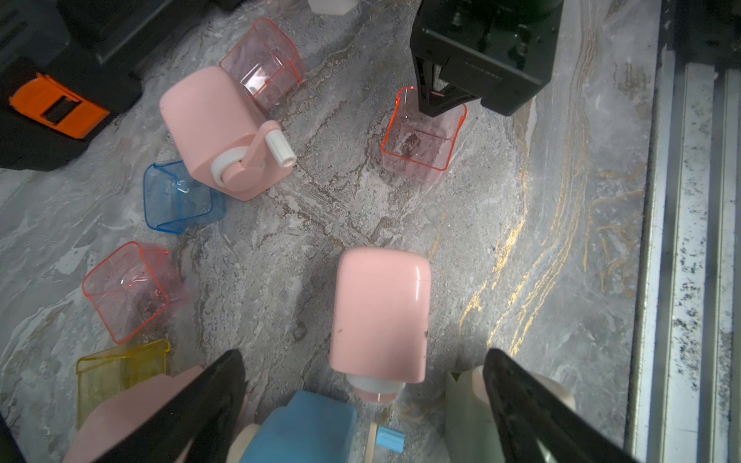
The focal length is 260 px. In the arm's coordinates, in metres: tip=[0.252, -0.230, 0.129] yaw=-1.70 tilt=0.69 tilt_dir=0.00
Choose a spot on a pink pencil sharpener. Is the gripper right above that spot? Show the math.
Pink pencil sharpener: pixel (381, 313)
Where the gripper would land: (374, 338)
Offset right in the picture ≈ 0.003 m
Offset up in the picture ≈ 0.013 m
Picture right, in the arm's axes = (cos(yaw), sin(yaw)) = (cos(-1.70), sin(-1.70)) = (-0.129, -0.992)
Picture up, in the arm's axes = (-sin(yaw), cos(yaw)) = (0.992, -0.129)
Move = offset right * picture right + offset up * picture up = 0.003 * (-0.129, -0.992) + 0.013 * (0.992, -0.129) = (0.013, -0.005) m
New position = tip + move = (0.252, -0.230) + (0.013, -0.005) = (0.265, -0.235) m
Length of the move = sqrt(0.013^2 + (-0.005)^2) = 0.014 m
Lined up (within 0.02 m)? 0.014 < 0.02, so yes
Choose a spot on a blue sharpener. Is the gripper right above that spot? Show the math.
Blue sharpener: pixel (305, 428)
Where the gripper would land: (374, 338)
Offset right in the picture ≈ -0.044 m
Offset up in the picture ≈ -0.054 m
Picture right, in the arm's axes = (cos(yaw), sin(yaw)) = (cos(-1.70), sin(-1.70)) = (-0.129, -0.992)
Picture up, in the arm's axes = (-sin(yaw), cos(yaw)) = (0.992, -0.129)
Move = offset right * picture right + offset up * picture up = -0.044 * (-0.129, -0.992) + (-0.054) * (0.992, -0.129) = (-0.048, 0.051) m
New position = tip + move = (0.252, -0.230) + (-0.048, 0.051) = (0.204, -0.179) m
Length of the move = sqrt((-0.048)^2 + 0.051^2) = 0.070 m
Lined up (within 0.02 m)? 0.070 >= 0.02, so no
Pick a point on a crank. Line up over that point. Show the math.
Crank: pixel (256, 150)
Where the gripper would land: (374, 338)
Offset right in the picture ≈ -0.073 m
Offset up in the picture ≈ 0.103 m
Picture right, in the arm's axes = (cos(yaw), sin(yaw)) = (cos(-1.70), sin(-1.70)) = (-0.129, -0.992)
Picture up, in the arm's axes = (-sin(yaw), cos(yaw)) = (0.992, -0.129)
Move = offset right * picture right + offset up * picture up = -0.073 * (-0.129, -0.992) + 0.103 * (0.992, -0.129) = (0.112, 0.059) m
New position = tip + move = (0.252, -0.230) + (0.112, 0.059) = (0.364, -0.171) m
Length of the move = sqrt(0.112^2 + 0.059^2) = 0.127 m
Lined up to begin with (within 0.02 m)? 0.127 >= 0.02, so no
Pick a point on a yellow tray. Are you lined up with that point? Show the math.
Yellow tray: pixel (120, 369)
Where the gripper would land: (374, 338)
Offset right in the picture ≈ -0.213 m
Offset up in the picture ≈ -0.038 m
Picture right, in the arm's axes = (cos(yaw), sin(yaw)) = (cos(-1.70), sin(-1.70)) = (-0.129, -0.992)
Picture up, in the arm's axes = (-sin(yaw), cos(yaw)) = (0.992, -0.129)
Move = offset right * picture right + offset up * picture up = -0.213 * (-0.129, -0.992) + (-0.038) * (0.992, -0.129) = (-0.010, 0.216) m
New position = tip + move = (0.252, -0.230) + (-0.010, 0.216) = (0.242, -0.014) m
Length of the move = sqrt((-0.010)^2 + 0.216^2) = 0.216 m
Lined up (within 0.02 m)? 0.216 >= 0.02, so no
